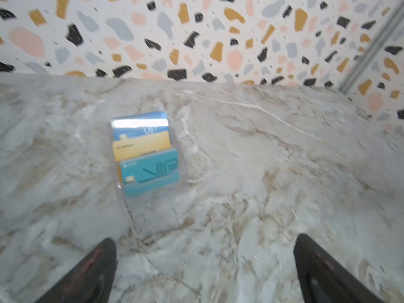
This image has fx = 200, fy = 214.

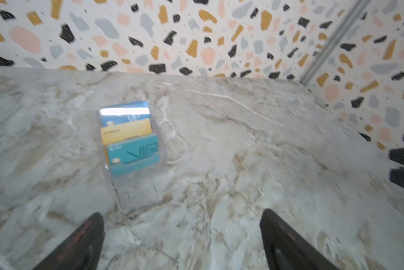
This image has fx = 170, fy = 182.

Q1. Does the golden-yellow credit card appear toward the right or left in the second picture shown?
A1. left

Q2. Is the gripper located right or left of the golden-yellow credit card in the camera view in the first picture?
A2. right

